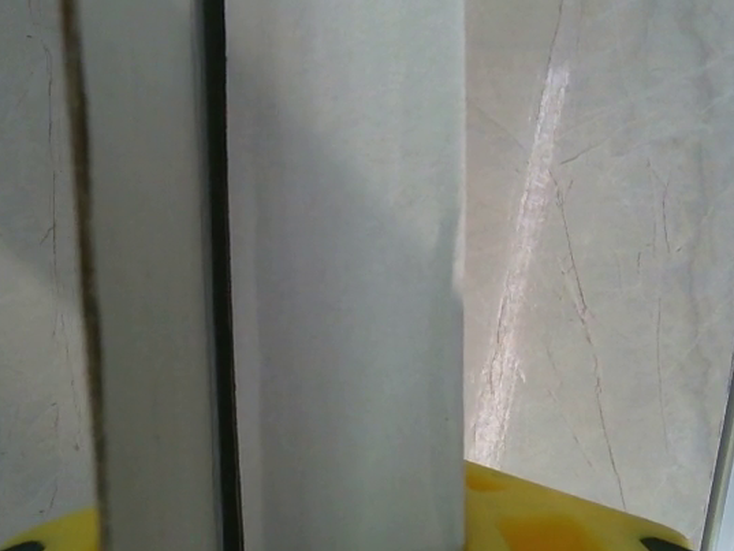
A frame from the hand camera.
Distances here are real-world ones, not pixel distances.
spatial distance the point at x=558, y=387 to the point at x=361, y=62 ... 170 millimetres
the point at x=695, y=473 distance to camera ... 208 millimetres
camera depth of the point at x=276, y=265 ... 60 millimetres
